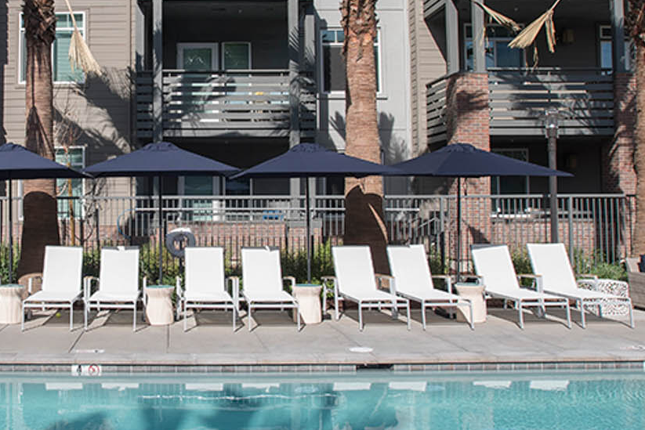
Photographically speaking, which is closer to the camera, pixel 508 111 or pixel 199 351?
pixel 199 351

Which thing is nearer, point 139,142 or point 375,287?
point 375,287

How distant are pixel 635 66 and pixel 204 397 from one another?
33.6 feet

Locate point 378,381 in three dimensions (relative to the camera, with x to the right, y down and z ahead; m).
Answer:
(0.52, 1.69, 8.87)

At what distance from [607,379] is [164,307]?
17.4 ft

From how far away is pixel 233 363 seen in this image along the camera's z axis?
29.1 feet

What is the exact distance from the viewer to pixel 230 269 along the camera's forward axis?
15316 mm

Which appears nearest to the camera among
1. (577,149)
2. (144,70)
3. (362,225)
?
(362,225)

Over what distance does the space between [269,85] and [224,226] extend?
330cm

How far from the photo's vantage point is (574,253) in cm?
1692

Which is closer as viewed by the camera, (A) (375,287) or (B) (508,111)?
(A) (375,287)

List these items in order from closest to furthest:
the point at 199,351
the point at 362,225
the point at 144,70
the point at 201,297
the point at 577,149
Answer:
1. the point at 199,351
2. the point at 201,297
3. the point at 362,225
4. the point at 144,70
5. the point at 577,149

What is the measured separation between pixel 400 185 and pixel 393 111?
5.93 ft

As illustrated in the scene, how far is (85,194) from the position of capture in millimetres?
17727

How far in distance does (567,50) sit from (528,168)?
9776 millimetres

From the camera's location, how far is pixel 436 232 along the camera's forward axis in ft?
59.7

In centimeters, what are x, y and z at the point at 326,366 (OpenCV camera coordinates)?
(0, 161, 911)

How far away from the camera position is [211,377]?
8745 millimetres

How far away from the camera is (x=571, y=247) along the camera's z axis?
1567 cm

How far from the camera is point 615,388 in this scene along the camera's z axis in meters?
9.19

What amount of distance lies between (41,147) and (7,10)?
781 centimetres

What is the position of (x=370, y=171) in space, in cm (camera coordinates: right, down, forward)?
(61, -61, 1176)

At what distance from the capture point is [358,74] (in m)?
13.1
